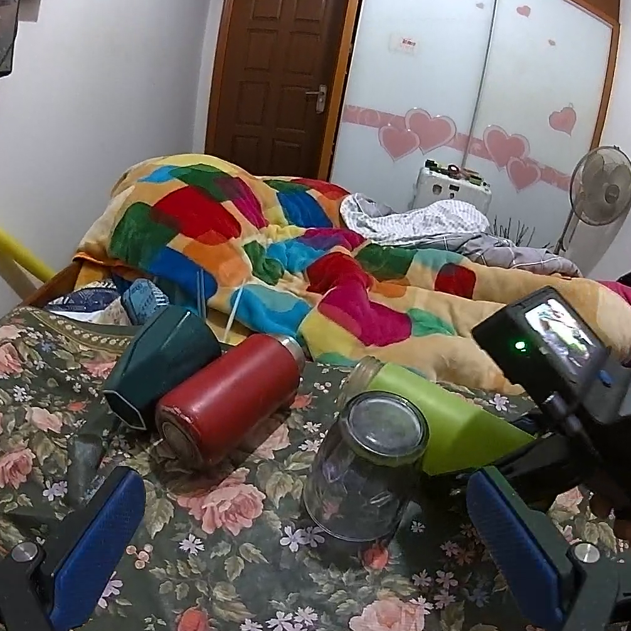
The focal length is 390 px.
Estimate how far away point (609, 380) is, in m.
0.153
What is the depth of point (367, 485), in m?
0.205
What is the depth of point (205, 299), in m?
0.574
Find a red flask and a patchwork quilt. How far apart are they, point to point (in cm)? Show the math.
Red flask: pixel (209, 413), depth ≈ 24.4 cm
Patchwork quilt: pixel (268, 249), depth ≈ 79.6 cm
Difference across the image ≈ 27.1 cm
Depth difference = 79.6 − 24.4 = 55.2 cm
Straight-line distance = √(difference across the image² + depth difference²) = √(27.1² + 55.2²) = 61.5 cm
